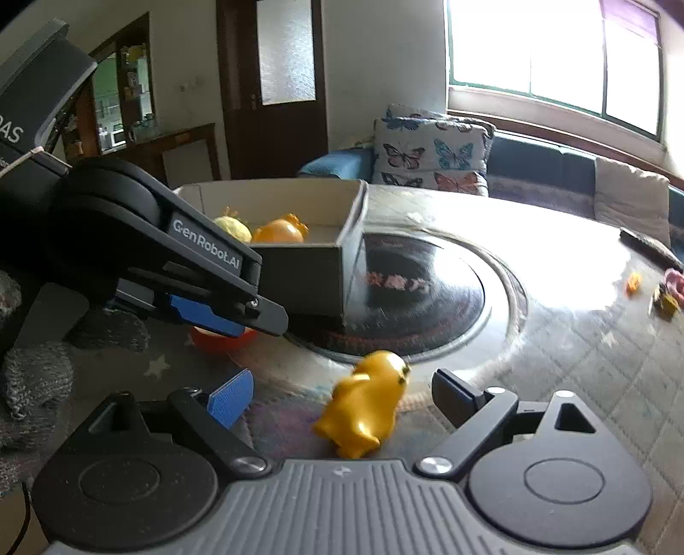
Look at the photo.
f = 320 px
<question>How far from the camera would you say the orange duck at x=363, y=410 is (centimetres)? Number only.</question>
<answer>16.2</answer>
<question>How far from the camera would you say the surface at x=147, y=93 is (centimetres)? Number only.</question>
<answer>212.7</answer>
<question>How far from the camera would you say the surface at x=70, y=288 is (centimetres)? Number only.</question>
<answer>9.0</answer>
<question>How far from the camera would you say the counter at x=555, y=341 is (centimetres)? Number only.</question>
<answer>23.2</answer>
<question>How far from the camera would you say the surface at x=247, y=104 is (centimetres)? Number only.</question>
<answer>207.5</answer>
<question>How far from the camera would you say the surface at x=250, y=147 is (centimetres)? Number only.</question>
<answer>223.7</answer>
